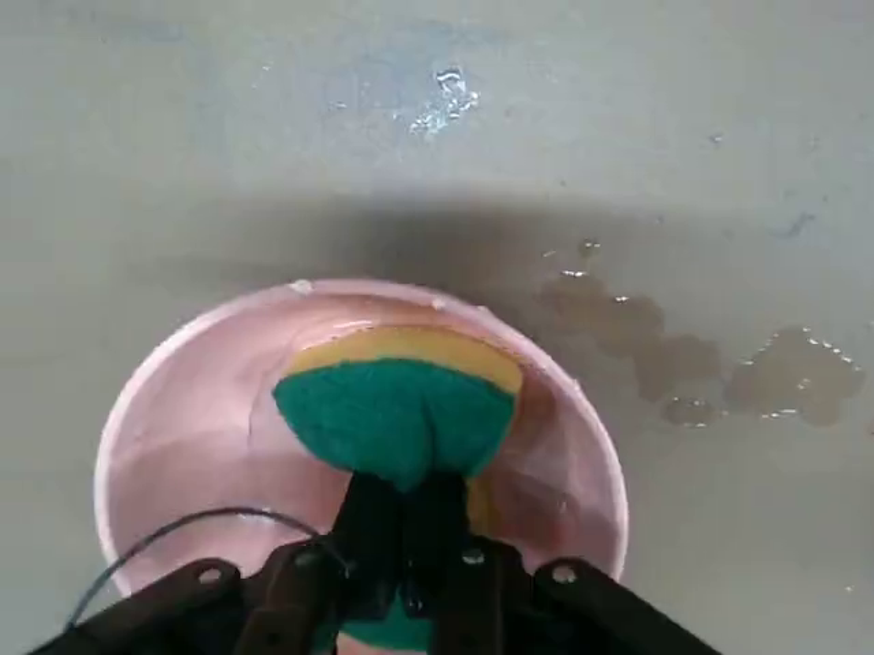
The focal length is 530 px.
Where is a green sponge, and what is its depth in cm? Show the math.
Position in the image: (389, 411)
Endpoints: (369, 472), (420, 328)
Size in pixels = √((420 - 369)² + (472 - 328)²) = 153 px
Real size ≈ 4.0 cm
Distance = focal length × real size / size in pixels = 530 × 4.0 / 153 = 13.9 cm
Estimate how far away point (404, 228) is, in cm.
16.6
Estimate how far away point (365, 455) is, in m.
0.137
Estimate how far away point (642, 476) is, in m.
0.188
